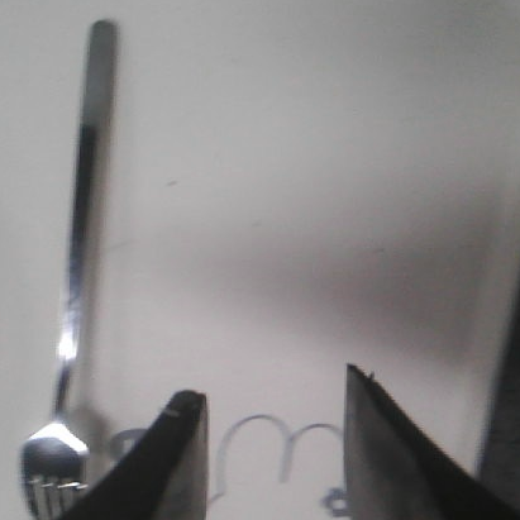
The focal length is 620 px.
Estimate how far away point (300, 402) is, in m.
0.221
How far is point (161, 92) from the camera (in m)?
0.216
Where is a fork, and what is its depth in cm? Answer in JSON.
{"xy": [53, 454], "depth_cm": 21.7}
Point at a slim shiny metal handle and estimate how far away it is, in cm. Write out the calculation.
Position in the image: (99, 85)
Edges: (62, 413), (105, 21)
Apparent span = √((105 − 62)² + (413 − 21)²) = 394 px
Physical span ≈ 13.8 cm
Depth = focal length × physical span / apparent span = 620 × 13.8 / 394 = 21.7 cm
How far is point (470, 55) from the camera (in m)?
0.203
